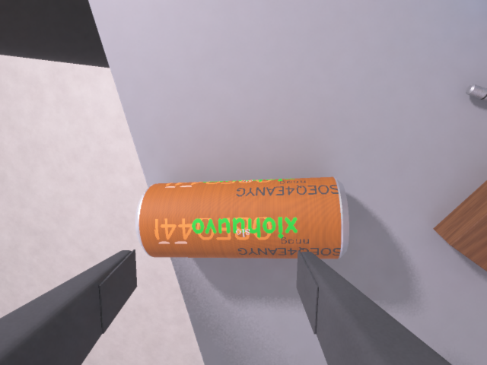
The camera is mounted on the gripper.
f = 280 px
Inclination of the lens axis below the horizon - 70°
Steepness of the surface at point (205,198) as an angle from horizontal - 54°
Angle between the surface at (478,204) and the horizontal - 90°
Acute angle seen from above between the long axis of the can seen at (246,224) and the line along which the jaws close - 6°
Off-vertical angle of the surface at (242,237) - 89°
